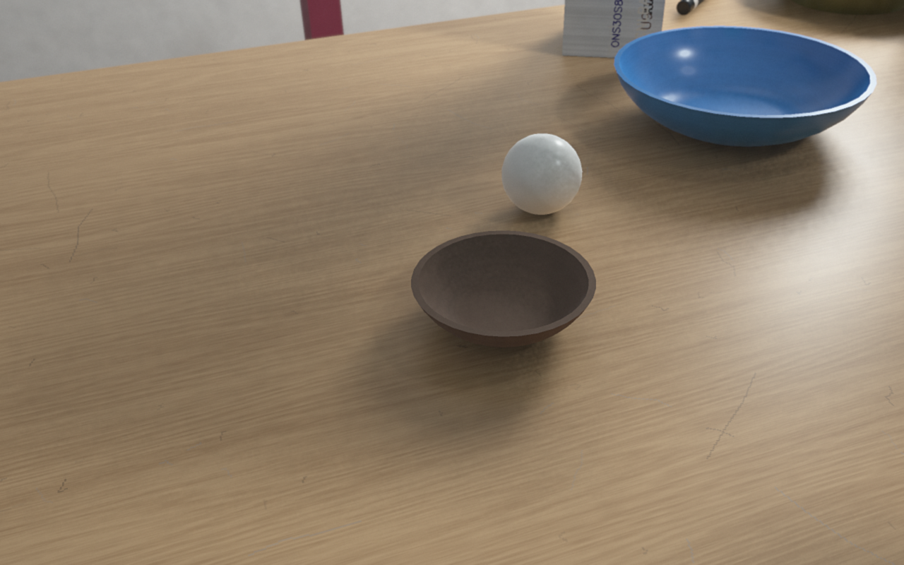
farther from camera: point 435,33 than the bowl at 503,287? Write 1 for yes and 0 for no.
Answer:
1
Not the pixel distance, the real one: how far is the bowl at 503,287 from the ball at 542,174, in millimeters?
Answer:
65 millimetres
Is the camera closer to point 767,25 than to the ball at 542,174? Write 1 for yes and 0 for no.
Answer:
0
Please estimate how far point 768,44 lies from point 676,25. Report lengths in millimeters.
Answer:
131 millimetres
Looking at this photo, is point 508,338 or point 768,44 farther from where the picture was taken?
Answer:
point 768,44
From where this photo was taken, how far away is point 58,78, in millimeters?
Answer:
597 millimetres
does point 676,25 exceed 400 millimetres in distance from the camera
Write 1 for yes and 0 for no.
Answer:
1
Is distance camera to point 619,42 smaller than 300 millimetres? Write 1 for yes and 0 for no.
Answer:
0
